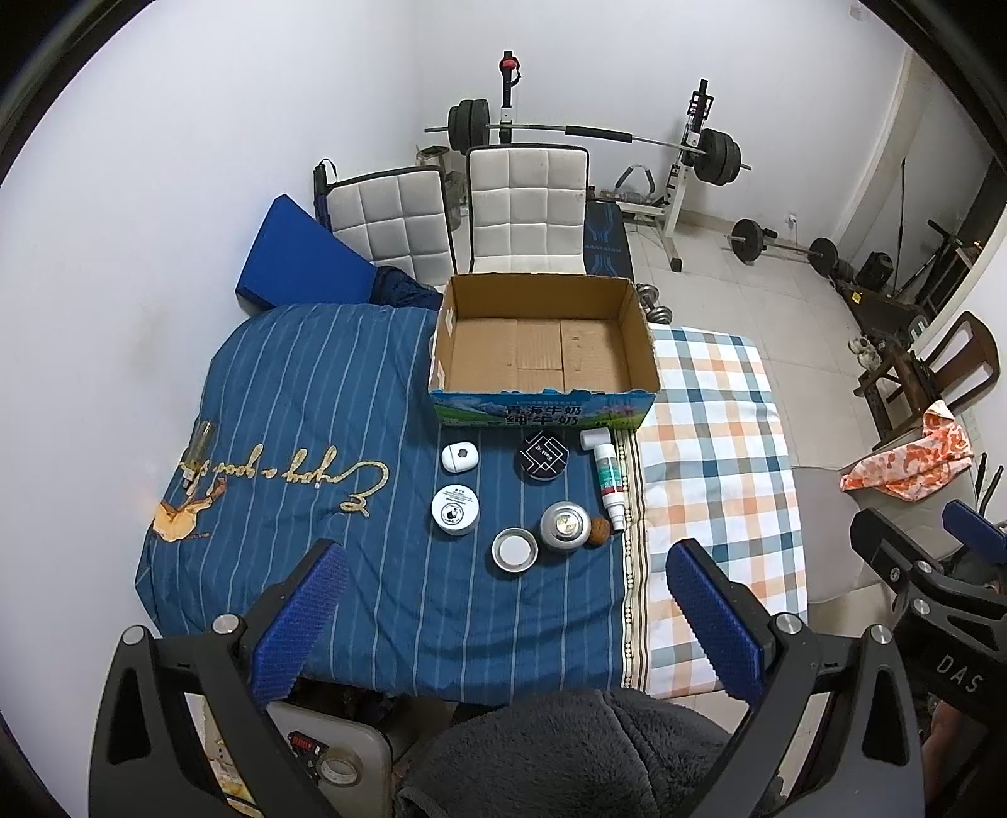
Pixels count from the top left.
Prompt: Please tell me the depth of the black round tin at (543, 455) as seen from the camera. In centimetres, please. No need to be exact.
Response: Looks like 58 centimetres.

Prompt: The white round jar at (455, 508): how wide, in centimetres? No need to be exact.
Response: About 7 centimetres, judging by the image.

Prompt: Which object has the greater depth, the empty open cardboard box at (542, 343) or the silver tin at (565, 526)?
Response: The empty open cardboard box, I'd say.

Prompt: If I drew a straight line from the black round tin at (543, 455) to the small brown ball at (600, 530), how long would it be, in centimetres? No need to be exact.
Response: About 14 centimetres, straight-line.

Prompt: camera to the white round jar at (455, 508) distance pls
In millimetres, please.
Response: The depth is 525 millimetres.

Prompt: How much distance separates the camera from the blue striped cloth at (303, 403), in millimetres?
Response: About 629 millimetres from the camera.

